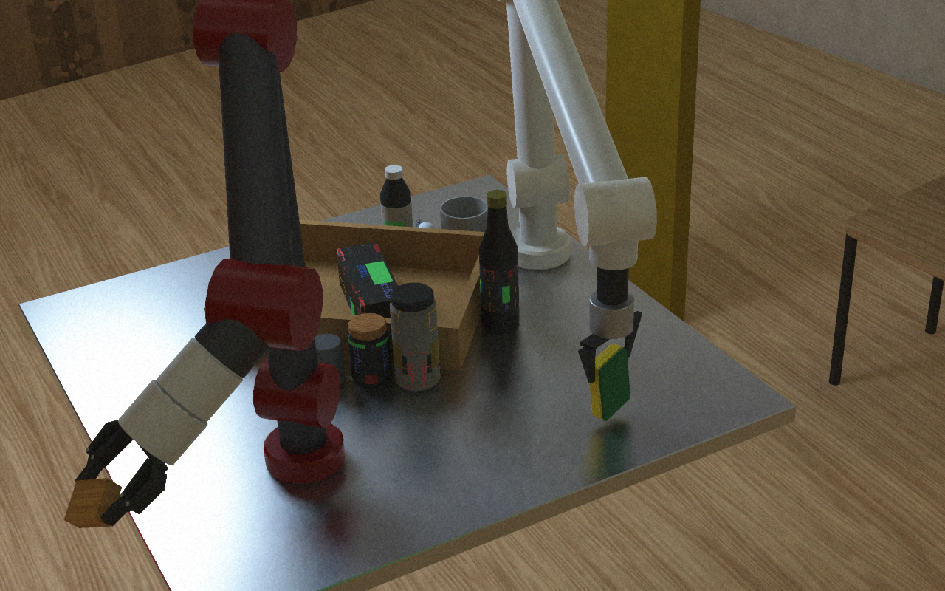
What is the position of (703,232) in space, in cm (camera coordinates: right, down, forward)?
(70.7, -19.3, 427.3)

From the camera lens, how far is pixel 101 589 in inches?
118.21

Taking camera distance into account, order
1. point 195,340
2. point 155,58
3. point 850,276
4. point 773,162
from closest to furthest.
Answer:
point 195,340, point 850,276, point 773,162, point 155,58

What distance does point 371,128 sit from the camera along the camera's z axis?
5019mm

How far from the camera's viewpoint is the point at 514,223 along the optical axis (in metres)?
2.508

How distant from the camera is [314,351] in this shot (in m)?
1.828

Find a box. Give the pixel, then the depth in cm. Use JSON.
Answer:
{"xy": [365, 279], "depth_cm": 221.4}

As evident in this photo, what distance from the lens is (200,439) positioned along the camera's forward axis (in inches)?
78.16

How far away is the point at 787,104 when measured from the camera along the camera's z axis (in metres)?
5.075

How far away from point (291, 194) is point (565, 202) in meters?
0.733

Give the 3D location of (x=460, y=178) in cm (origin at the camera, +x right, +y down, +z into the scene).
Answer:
(-4.0, -38.9, 465.0)

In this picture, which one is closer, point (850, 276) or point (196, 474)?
point (196, 474)

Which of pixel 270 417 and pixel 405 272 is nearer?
pixel 270 417

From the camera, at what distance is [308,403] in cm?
182.7

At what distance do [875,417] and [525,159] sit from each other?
5.069ft

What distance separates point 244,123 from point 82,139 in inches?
147.49

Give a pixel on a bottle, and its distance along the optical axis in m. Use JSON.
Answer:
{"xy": [498, 270], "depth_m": 2.133}

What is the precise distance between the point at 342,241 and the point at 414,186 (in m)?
2.249

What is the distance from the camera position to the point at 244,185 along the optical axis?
144.7 centimetres
